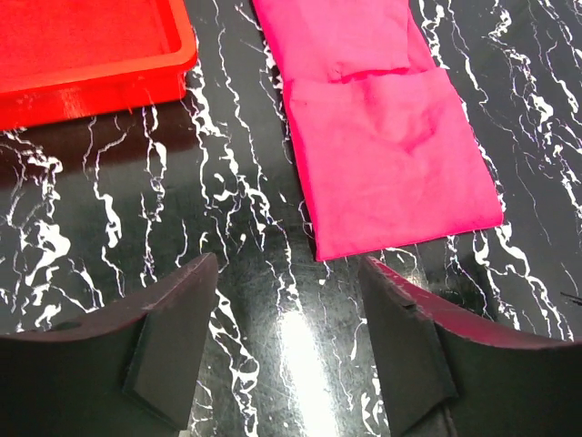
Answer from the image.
### depth of point (x=428, y=32)
47.7 cm

### what depth is point (x=120, y=81) at
30.4 cm

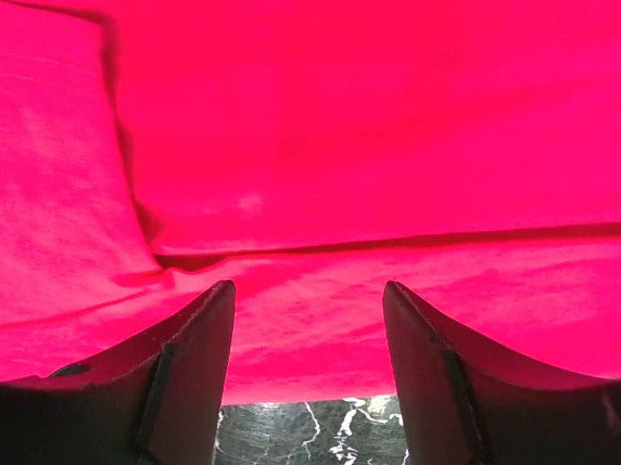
### depth of point (x=289, y=457)
27.4 cm

### what depth is point (x=208, y=81) at
13.6 cm

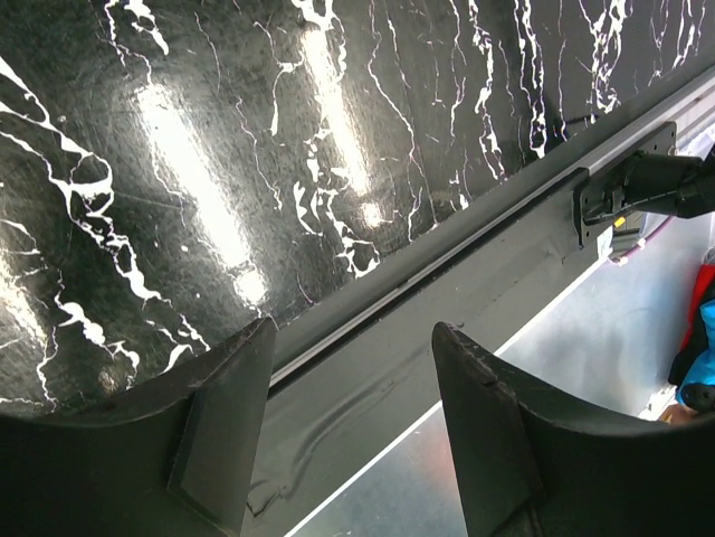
### depth of point (x=16, y=149)
19.4 cm

### what depth is point (x=239, y=418) at
10.7 cm

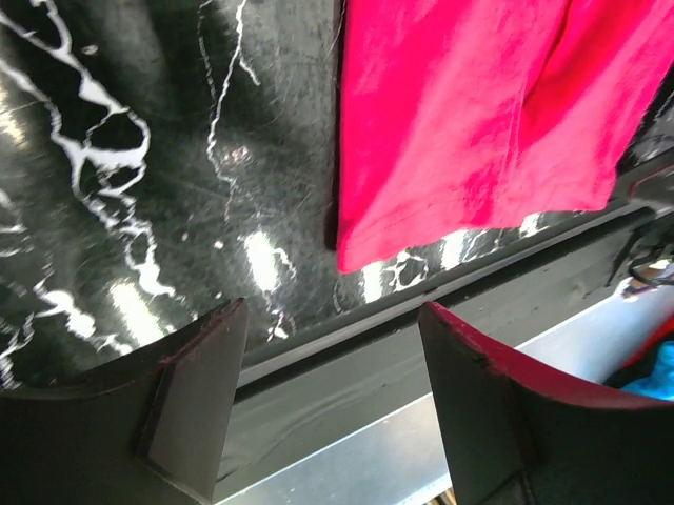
### depth of point (x=657, y=42)
20.2 cm

### what depth is point (x=477, y=169) at
20.5 cm

